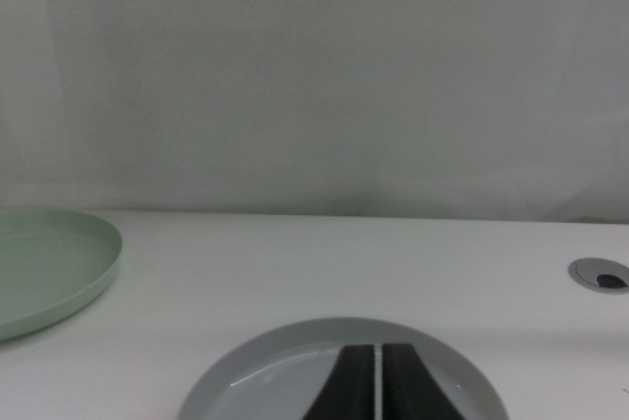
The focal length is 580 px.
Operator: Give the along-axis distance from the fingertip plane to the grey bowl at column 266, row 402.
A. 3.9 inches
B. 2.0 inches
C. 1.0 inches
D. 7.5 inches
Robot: D
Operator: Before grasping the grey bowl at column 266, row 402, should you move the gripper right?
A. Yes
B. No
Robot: B
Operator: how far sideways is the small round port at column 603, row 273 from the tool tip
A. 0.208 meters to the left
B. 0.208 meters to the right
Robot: B
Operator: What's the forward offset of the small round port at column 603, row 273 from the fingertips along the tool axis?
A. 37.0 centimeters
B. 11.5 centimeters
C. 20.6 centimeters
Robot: A
